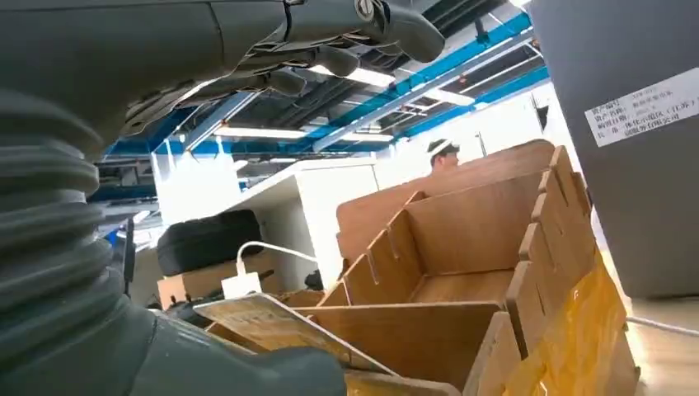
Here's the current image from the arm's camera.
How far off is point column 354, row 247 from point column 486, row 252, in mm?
117 mm
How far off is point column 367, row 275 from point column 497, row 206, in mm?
94 mm
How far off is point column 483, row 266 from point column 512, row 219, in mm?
39 mm
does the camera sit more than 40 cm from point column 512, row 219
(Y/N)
N
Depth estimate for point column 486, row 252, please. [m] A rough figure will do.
0.24 m
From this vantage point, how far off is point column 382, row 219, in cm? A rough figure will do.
30 cm
